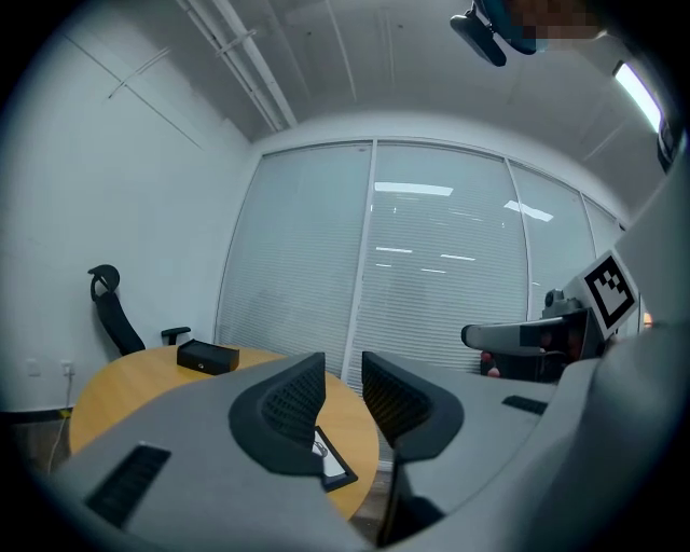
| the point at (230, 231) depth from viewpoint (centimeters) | 129.2 |
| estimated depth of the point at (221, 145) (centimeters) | 108.4 |
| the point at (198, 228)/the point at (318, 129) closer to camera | point at (198, 228) |
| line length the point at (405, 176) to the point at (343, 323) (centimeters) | 113.1 |
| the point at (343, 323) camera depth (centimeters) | 100.1 |
